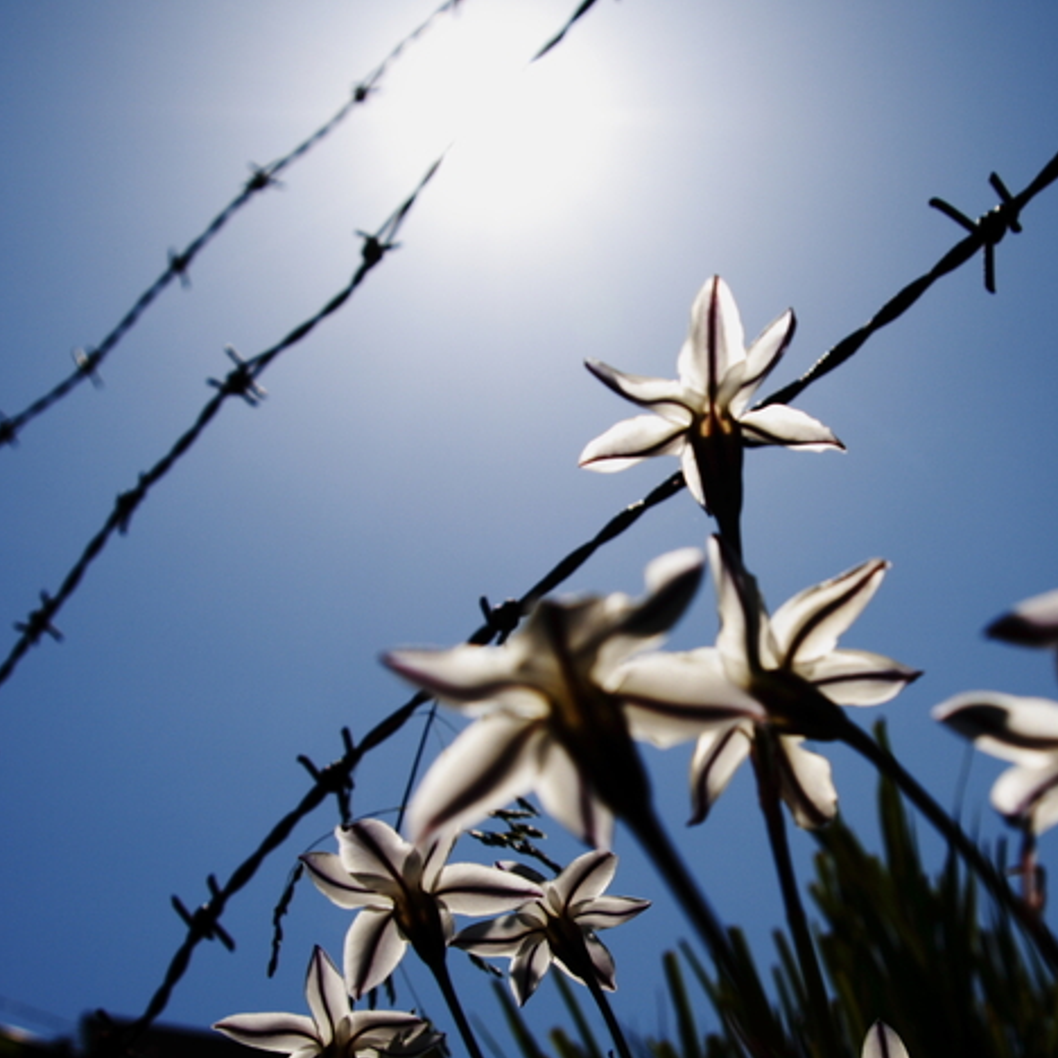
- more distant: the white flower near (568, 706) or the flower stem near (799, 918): The flower stem
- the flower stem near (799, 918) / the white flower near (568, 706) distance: 0.045 metres
